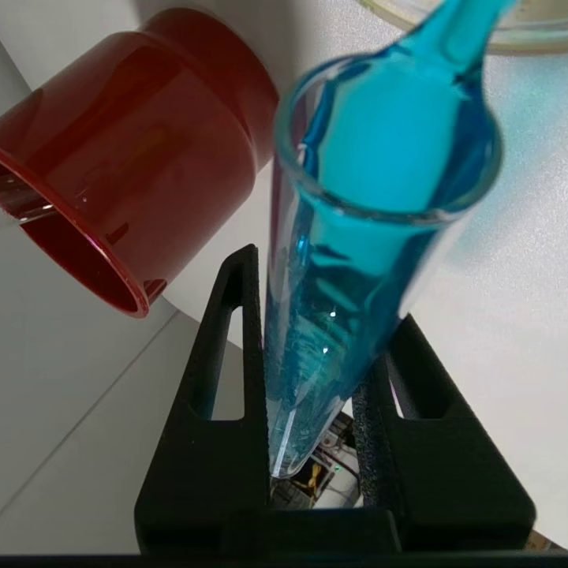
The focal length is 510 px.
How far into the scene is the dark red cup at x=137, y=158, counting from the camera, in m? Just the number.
0.156
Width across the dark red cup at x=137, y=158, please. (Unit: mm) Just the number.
73
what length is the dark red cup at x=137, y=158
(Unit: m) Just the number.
0.116
